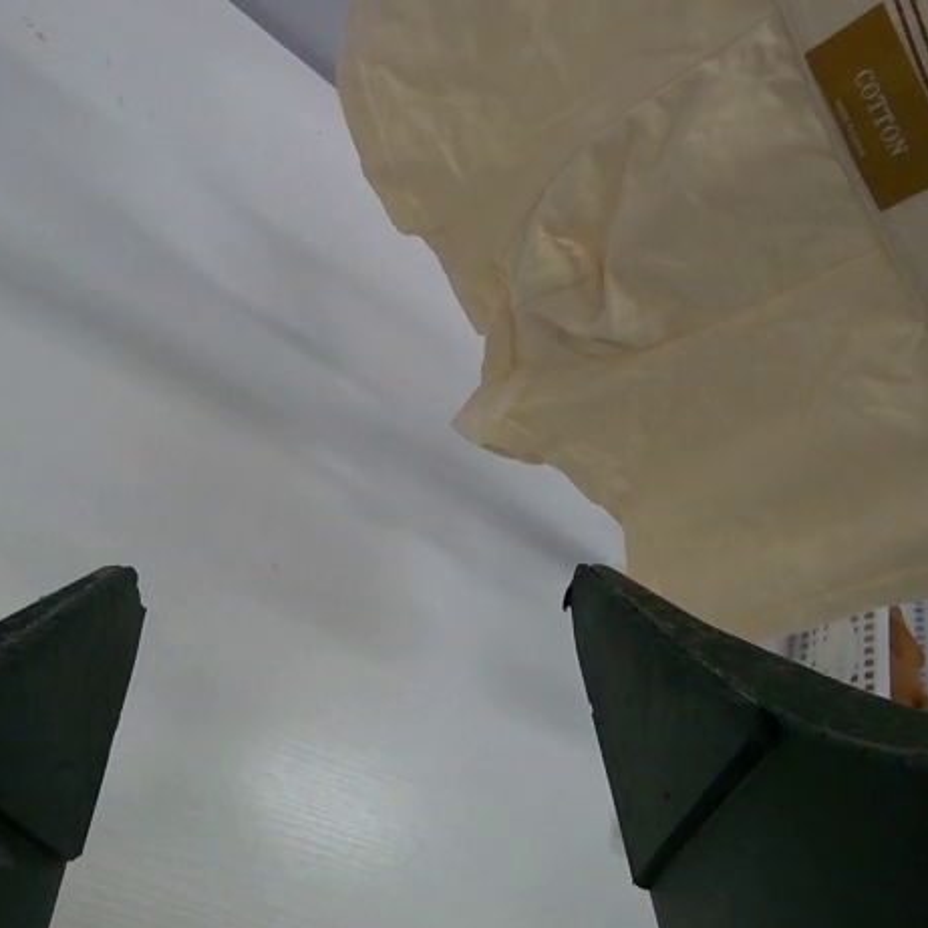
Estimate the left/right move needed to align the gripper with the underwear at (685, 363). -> right 127 millimeters
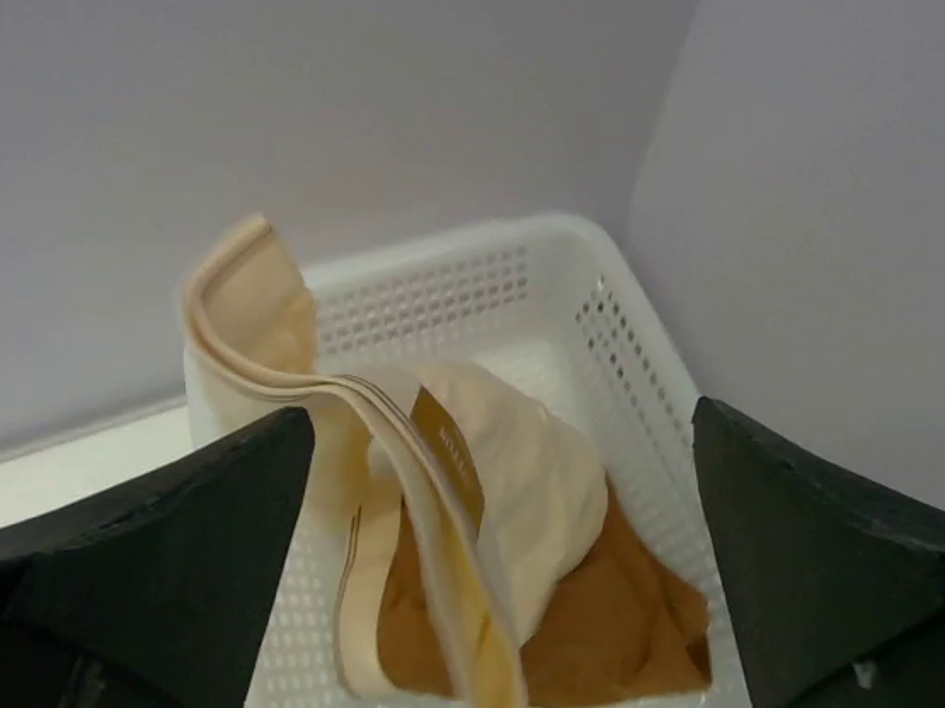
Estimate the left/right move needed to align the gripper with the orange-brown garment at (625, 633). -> right 60 millimeters
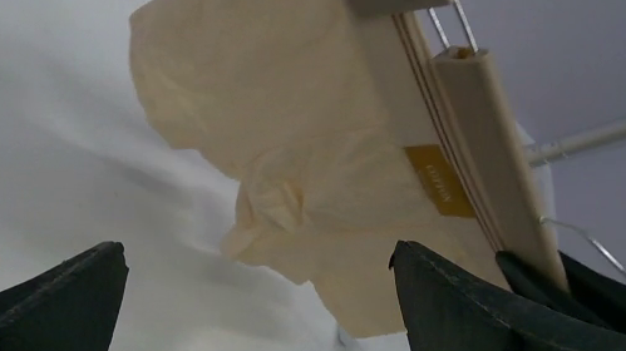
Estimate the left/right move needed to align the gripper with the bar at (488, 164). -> right 106 millimeters
